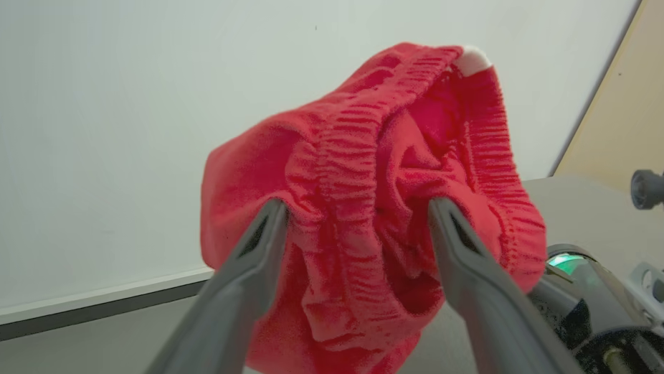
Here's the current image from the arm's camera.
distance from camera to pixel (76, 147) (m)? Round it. 0.53 m
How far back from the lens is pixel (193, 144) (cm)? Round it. 63 cm
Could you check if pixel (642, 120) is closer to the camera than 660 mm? no
